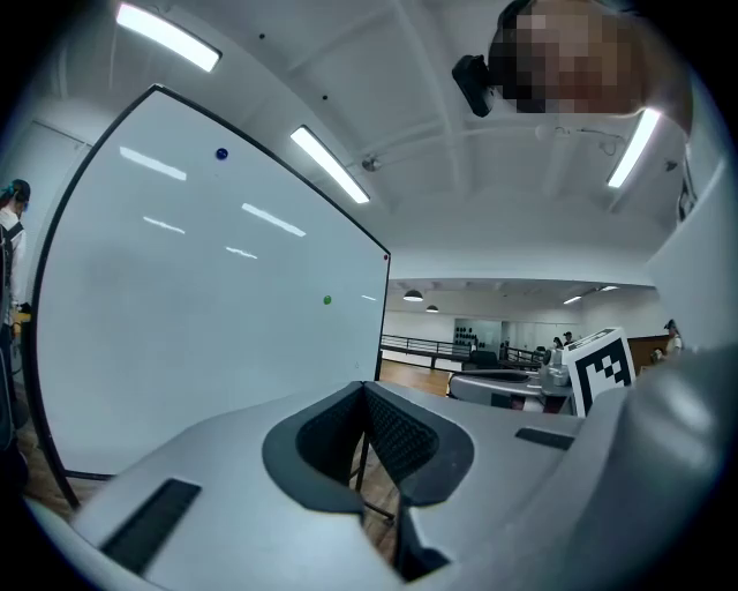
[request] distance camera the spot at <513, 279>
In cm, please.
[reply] The depth is 208 centimetres.
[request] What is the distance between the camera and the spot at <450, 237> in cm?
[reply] Somewhere near 272 centimetres.
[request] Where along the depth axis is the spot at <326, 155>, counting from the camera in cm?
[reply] The camera is 137 centimetres from the spot at <326, 155>.
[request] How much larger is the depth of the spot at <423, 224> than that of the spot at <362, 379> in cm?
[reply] About 227 centimetres.
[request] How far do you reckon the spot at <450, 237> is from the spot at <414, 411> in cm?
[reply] It's about 316 centimetres.
